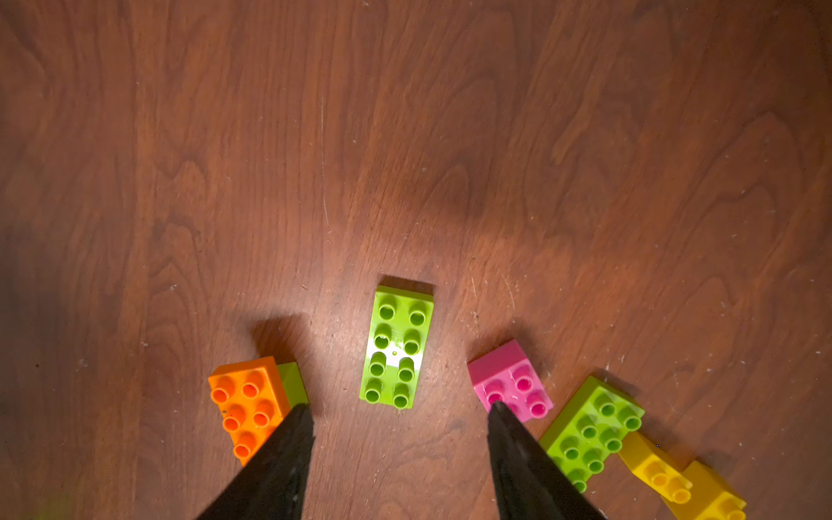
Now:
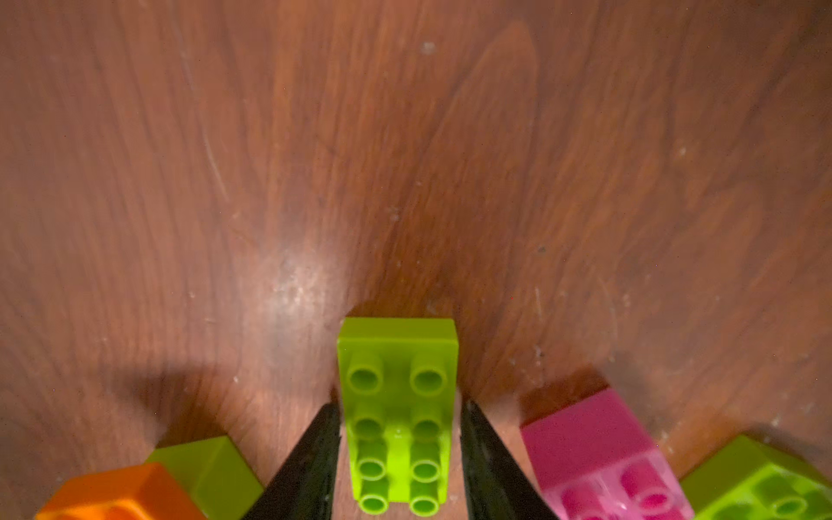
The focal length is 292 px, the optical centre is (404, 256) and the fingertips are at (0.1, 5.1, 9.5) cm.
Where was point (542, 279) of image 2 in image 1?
[475, 273]
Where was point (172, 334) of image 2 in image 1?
[281, 293]
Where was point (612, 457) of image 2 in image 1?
[509, 364]
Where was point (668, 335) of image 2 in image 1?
[540, 308]
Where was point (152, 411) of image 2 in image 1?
[255, 342]
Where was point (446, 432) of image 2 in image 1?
[421, 352]
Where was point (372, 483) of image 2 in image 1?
[375, 381]
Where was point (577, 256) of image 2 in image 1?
[491, 263]
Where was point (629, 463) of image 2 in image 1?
[517, 366]
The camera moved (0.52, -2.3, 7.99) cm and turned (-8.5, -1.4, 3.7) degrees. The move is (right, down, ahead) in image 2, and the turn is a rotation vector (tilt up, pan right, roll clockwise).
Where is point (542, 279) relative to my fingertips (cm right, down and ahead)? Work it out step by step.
In image 1: (475, 273)
Lens distortion: small
Corrected for the turn = (475, 273) rotated by (8.5, 1.4, -3.7) degrees = (482, 225)
Shift in x = 482 − 542 = -60 px
Pixels from centre = 482 − 404 = 78 px
Depth = (focal length × move right − pixels from centre × move ahead) / shift = (292 × 0.52 − 78 × 7.99) / (-60) = (151.84 − 623.22) / (-60) = -471.38 / (-60) = 7.9 cm
Right of the camera = (x − centre x) × depth / focal length = (542 − 404) × 7.9 / 292 = 3.7 cm
Down from the camera = (y − centre y) × depth / focal length = (279 − 256) × 7.9 / 292 = 0.6 cm
From the fingertips = (right, down, depth) − fingertips = (3.7, 0.6, 7.9) − (0.1, 5.1, 9.5) = (3.6, -4.5, -1.6) cm
Would closing now pinch that exact spot? no
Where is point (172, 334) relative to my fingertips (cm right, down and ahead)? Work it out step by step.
In image 1: (281, 293)
Lens distortion: small
Corrected for the turn = (281, 293) rotated by (8.5, 1.4, -3.7) degrees = (292, 257)
Shift in x = 292 − 172 = 120 px
Pixels from centre = 292 − 404 = -112 px
Depth = (focal length × move right − pixels from centre × move ahead) / shift = (292 × 0.52 − (-112) × 7.99) / 120 = (151.84 − (-894.88)) / 120 = 1046.72 / 120 = 8.7 cm
Right of the camera = (x − centre x) × depth / focal length = (172 − 404) × 8.7 / 292 = -6.9 cm
Down from the camera = (y − centre y) × depth / focal length = (334 − 256) × 8.7 / 292 = 2.3 cm
From the fingertips = (right, down, depth) − fingertips = (-6.9, 2.3, 8.7) − (0.1, 5.1, 9.5) = (-7.0, -2.8, -0.8) cm
Would closing now pinch that exact spot? no
